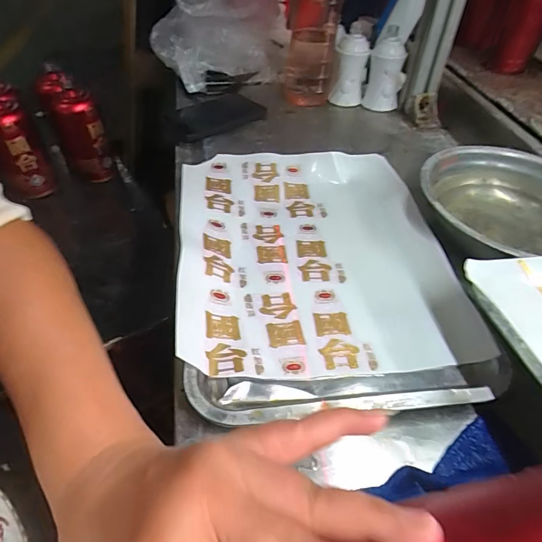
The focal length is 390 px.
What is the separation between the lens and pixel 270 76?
714mm

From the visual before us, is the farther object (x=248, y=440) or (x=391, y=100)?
(x=391, y=100)

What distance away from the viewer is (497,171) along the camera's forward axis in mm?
490

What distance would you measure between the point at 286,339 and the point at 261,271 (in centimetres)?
8.5

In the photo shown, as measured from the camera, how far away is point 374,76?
67.3cm

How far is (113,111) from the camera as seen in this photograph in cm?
135.5

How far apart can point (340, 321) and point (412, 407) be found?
0.10 m

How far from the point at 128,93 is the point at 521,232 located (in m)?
1.22

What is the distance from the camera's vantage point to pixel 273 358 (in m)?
0.32

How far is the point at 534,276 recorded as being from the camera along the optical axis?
333mm

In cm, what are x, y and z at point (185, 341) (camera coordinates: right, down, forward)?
(-6.5, 5.4, 30.0)

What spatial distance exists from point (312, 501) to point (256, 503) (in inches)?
0.92

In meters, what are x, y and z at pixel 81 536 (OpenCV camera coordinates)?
(-0.080, 0.112, 0.165)

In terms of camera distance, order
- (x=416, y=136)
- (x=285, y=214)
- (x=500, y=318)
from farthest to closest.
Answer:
(x=416, y=136), (x=285, y=214), (x=500, y=318)

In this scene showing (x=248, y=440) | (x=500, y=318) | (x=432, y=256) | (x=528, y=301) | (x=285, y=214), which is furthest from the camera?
(x=285, y=214)

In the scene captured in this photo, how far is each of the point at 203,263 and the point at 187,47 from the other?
43.3cm

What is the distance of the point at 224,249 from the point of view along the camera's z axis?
40.6cm

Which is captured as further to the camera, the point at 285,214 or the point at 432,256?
the point at 285,214

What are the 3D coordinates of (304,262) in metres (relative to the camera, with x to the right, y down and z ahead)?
(0.035, -0.009, 0.410)

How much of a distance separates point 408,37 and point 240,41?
354 mm

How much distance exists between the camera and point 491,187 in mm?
496

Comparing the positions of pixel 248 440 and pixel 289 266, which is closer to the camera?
pixel 248 440

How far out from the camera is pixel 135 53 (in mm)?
1113
